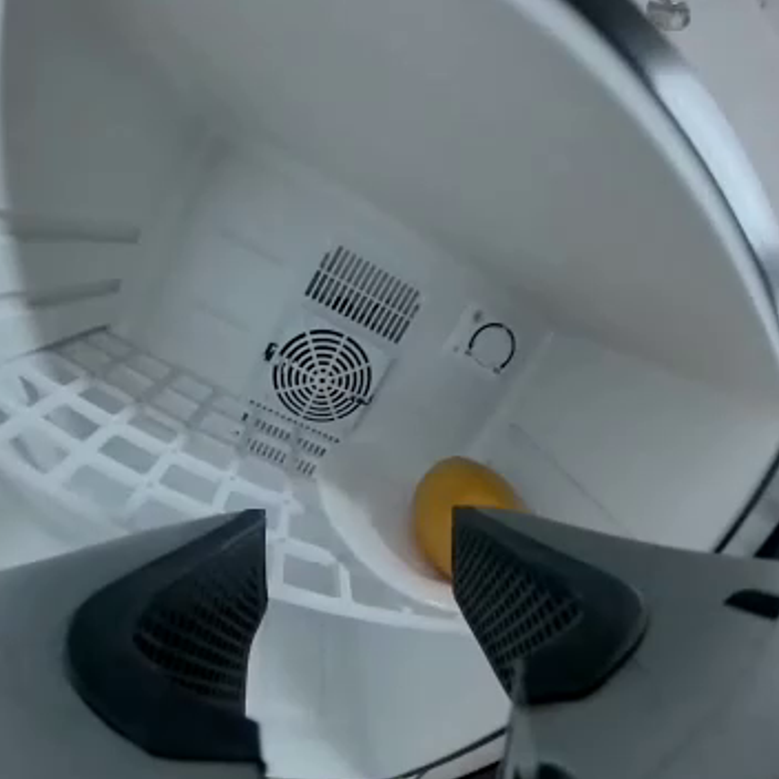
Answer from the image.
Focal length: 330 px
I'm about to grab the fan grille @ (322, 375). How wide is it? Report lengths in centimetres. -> Around 8.0cm
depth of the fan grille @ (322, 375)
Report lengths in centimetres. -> Around 26.2cm
